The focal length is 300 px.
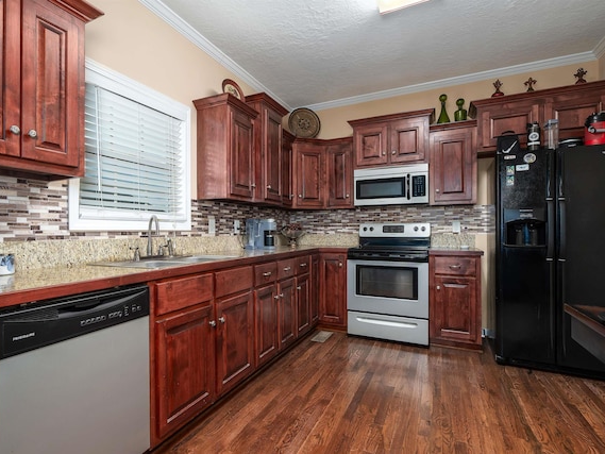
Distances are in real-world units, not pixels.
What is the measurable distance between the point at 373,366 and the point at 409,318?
665 millimetres

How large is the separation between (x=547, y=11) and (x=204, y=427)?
12.2 feet

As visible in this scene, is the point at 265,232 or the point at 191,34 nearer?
the point at 191,34

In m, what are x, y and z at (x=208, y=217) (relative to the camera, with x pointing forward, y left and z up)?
(2.77, 0.84, 0.09)

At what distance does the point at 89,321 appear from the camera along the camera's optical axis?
1.22m

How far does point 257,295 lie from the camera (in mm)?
2276

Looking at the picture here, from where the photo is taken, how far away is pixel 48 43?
137 centimetres

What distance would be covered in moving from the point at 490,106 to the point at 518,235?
1261 mm

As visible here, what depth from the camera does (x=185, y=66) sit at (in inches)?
99.3

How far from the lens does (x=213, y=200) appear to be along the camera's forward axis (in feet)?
9.09

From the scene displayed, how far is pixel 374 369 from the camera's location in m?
2.41

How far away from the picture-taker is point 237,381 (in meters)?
2.06

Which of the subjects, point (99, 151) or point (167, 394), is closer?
point (167, 394)

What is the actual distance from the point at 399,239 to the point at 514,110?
5.38 feet

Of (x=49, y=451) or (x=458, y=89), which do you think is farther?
(x=458, y=89)

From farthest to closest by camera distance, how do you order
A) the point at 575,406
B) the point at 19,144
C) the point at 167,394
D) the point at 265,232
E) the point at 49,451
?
the point at 265,232, the point at 575,406, the point at 167,394, the point at 19,144, the point at 49,451

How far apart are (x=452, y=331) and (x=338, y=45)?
2.84 m

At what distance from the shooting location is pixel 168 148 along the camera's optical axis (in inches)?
96.0

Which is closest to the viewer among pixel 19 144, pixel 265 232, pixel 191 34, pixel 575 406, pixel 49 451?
pixel 49 451

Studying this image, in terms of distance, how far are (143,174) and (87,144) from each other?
1.30 ft

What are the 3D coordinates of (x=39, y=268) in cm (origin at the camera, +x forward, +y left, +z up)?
(159, 133, -21)

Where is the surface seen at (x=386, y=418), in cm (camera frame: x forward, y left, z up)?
(178, -51, -115)

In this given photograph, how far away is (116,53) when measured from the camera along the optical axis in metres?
2.00
